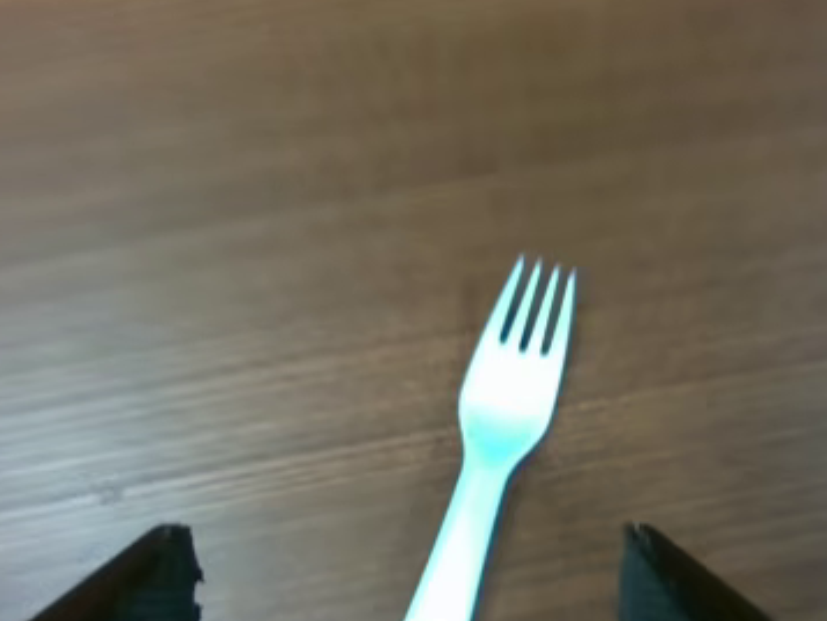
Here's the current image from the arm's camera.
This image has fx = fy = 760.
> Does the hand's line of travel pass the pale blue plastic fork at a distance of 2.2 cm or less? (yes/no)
no
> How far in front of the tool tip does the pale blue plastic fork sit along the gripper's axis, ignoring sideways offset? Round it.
about 11 cm
